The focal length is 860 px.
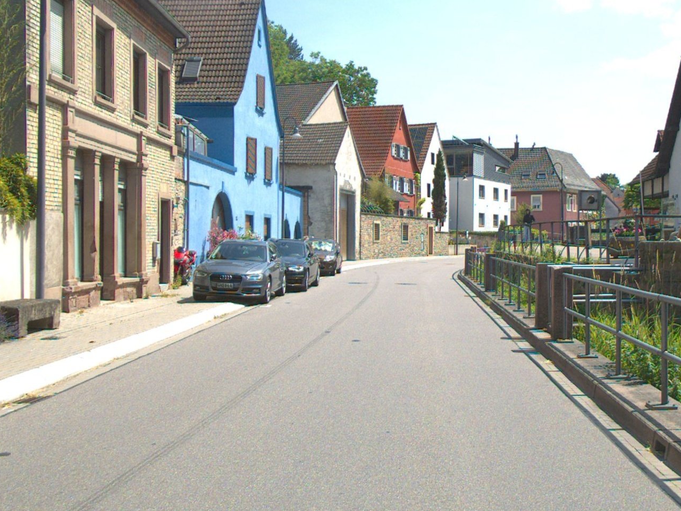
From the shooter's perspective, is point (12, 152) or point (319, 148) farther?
point (319, 148)

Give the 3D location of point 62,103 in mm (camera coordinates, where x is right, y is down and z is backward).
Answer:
(-5257, -2749, -16777)

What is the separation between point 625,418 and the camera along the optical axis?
798cm

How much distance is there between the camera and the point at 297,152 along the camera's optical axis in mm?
51380

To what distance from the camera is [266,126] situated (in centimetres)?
4001

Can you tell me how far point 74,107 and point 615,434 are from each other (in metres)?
13.2

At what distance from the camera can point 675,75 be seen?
138 ft

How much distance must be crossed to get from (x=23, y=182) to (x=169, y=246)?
9.59 m

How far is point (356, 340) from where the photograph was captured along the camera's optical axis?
14.1 metres

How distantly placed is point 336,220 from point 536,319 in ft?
112

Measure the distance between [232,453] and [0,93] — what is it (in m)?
10.6

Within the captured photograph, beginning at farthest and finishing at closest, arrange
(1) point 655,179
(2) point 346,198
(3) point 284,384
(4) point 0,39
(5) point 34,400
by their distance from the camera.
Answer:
(2) point 346,198
(1) point 655,179
(4) point 0,39
(3) point 284,384
(5) point 34,400

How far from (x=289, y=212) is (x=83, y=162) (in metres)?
27.7

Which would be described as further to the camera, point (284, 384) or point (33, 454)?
point (284, 384)

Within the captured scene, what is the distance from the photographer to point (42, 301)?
598 inches

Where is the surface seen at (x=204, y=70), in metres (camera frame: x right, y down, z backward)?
(-5.53, -7.21, -35.83)

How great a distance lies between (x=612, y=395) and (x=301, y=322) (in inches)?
352

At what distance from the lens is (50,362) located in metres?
10.8

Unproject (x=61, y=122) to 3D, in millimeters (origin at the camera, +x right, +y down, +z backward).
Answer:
(-5364, -2450, -17070)

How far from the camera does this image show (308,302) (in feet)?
71.1

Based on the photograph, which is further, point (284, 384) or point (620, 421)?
point (284, 384)

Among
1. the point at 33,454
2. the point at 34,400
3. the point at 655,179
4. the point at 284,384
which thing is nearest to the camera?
the point at 33,454

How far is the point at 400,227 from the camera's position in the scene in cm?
6297
